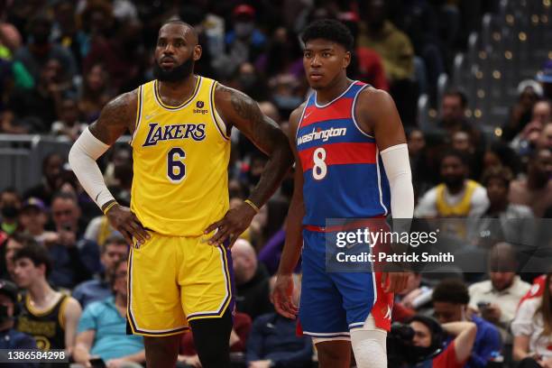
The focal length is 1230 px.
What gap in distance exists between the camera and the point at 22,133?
48.9ft

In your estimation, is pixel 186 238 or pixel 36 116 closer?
pixel 186 238

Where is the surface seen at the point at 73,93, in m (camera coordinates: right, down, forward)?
(-2.67, -1.19, 16.23)

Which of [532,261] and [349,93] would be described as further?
[532,261]

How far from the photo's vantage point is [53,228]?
42.8 ft

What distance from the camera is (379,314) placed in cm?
692

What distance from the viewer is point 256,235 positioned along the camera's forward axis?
40.9 ft

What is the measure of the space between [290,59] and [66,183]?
4.14 metres

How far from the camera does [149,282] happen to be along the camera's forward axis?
720cm

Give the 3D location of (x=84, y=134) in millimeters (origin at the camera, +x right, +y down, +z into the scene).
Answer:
(-1179, -302, 7582)

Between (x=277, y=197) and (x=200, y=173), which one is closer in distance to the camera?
(x=200, y=173)

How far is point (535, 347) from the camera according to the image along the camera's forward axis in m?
9.57

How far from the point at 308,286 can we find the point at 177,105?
132cm

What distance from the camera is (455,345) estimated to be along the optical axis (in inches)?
361

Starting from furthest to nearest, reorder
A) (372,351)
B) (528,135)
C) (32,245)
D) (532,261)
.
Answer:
(528,135) → (32,245) → (532,261) → (372,351)

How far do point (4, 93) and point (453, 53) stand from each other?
253 inches

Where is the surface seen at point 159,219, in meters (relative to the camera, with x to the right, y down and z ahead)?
(-0.69, 0.21, 7.23)

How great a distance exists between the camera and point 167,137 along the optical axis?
7.23 meters

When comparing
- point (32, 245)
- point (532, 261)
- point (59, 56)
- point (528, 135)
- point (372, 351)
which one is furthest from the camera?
point (59, 56)

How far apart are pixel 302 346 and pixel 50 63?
730 cm

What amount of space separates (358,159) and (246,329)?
3826 mm

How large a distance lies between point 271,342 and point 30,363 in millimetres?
2238

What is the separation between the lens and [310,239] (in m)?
7.18
